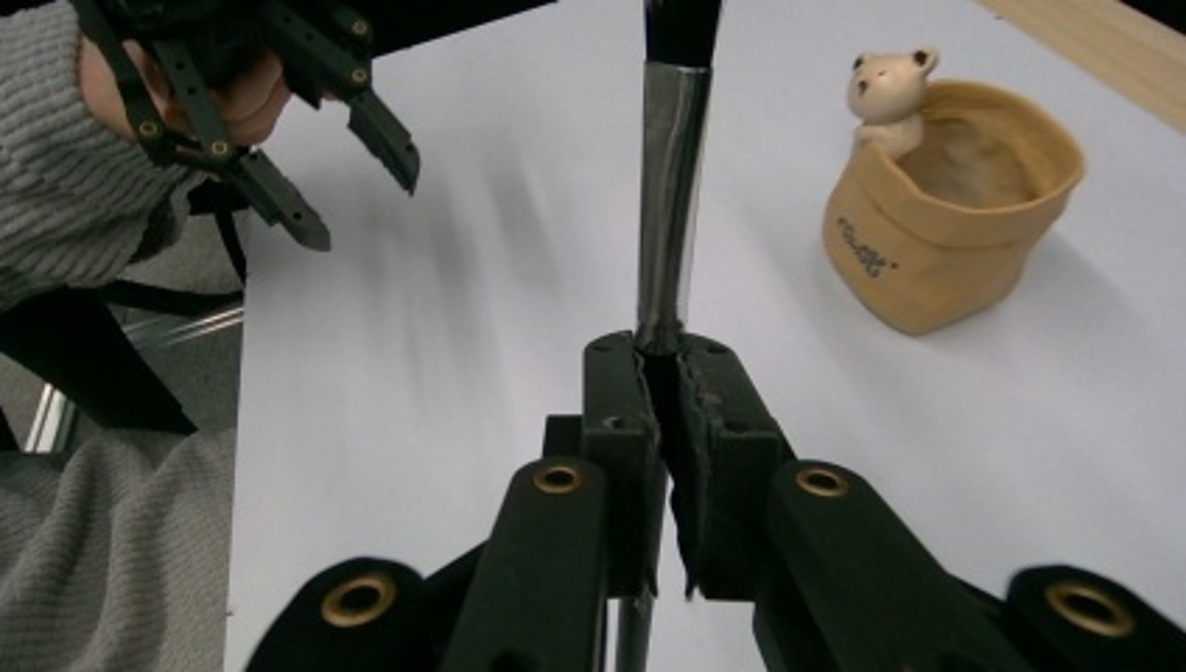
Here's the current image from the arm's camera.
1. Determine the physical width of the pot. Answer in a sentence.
The real-world width of the pot is close to 7.7 cm.
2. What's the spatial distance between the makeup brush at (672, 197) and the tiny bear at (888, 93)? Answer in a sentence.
The makeup brush and the tiny bear sit about 18.0 cm from each other.
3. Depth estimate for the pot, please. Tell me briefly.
From the lens, the pot is about 21.1 cm away.
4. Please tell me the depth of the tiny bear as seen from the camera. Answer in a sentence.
The camera is separated from the tiny bear by 21.9 cm.
